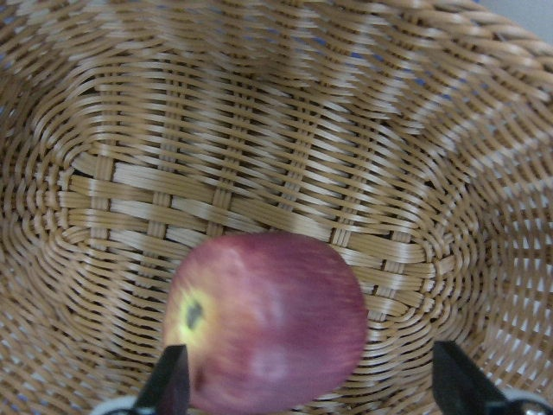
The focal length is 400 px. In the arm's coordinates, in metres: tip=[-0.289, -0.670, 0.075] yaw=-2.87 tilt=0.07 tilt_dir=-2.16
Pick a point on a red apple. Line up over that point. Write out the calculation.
Red apple: pixel (268, 324)
Going straight down, the gripper lands at: (307, 352)
Gap right in the image ≈ -0.016 m
Gap up in the image ≈ 0.014 m
Image right, in the arm's axes = (cos(yaw), sin(yaw)) = (cos(-2.87), sin(-2.87)) = (-0.963, -0.268)
Image up, in the arm's axes = (-sin(yaw), cos(yaw)) = (0.268, -0.963)
Move = gap right × image right + gap up × image up = -0.016 × (-0.963, -0.268) + 0.014 × (0.268, -0.963) = (0.019, -0.009) m
Goal = tip + move = (-0.289, -0.670) + (0.019, -0.009) = (-0.270, -0.679) m
Distance to move = √(0.019² + (-0.009)²) = 0.021 m
Lined up before moving (within 0.02 m)? 0.021 ≥ 0.02, so no
